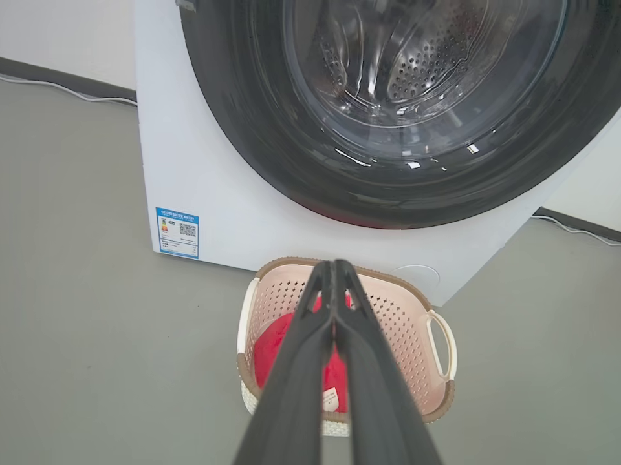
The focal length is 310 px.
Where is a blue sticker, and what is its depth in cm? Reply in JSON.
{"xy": [176, 223], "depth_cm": 54.0}
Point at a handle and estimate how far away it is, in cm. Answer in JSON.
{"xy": [438, 318], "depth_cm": 48.1}
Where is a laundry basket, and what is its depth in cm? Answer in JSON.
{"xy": [400, 305], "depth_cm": 54.6}
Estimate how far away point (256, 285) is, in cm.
44.2
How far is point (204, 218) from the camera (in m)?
0.53
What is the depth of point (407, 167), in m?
0.43
